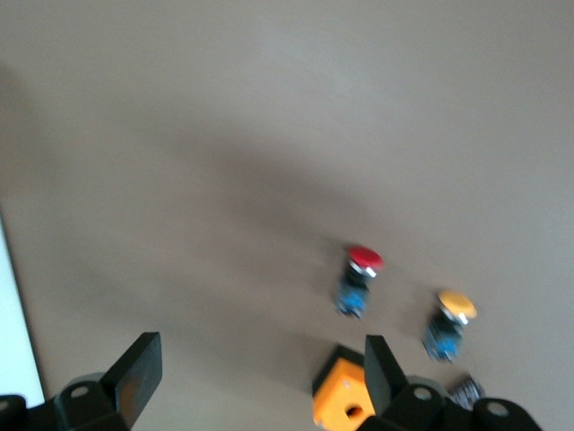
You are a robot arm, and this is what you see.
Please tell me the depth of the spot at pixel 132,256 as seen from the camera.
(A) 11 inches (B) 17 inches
(B) 17 inches

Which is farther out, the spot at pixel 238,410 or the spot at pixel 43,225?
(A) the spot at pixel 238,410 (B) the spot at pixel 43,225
(A) the spot at pixel 238,410

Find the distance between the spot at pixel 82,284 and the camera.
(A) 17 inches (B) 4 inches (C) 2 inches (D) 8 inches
(A) 17 inches

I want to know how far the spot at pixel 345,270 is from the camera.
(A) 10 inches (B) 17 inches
(B) 17 inches

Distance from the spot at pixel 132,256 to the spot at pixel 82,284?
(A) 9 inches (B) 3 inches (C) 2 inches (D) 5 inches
(B) 3 inches

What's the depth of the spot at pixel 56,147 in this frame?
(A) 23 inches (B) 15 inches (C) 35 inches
(B) 15 inches

